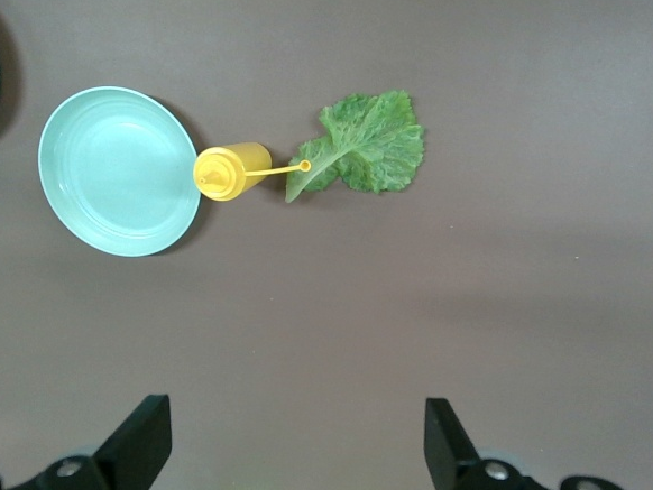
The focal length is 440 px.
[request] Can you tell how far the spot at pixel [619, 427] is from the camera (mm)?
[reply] roughly 570mm
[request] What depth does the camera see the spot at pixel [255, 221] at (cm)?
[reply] roughly 54.0cm
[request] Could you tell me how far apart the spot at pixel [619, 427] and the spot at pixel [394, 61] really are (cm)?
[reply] roughly 55.7cm
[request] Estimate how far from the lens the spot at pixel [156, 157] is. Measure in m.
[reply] roughly 0.524m
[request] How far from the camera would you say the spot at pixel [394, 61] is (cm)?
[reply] roughly 47.6cm
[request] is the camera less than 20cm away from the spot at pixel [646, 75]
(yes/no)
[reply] no
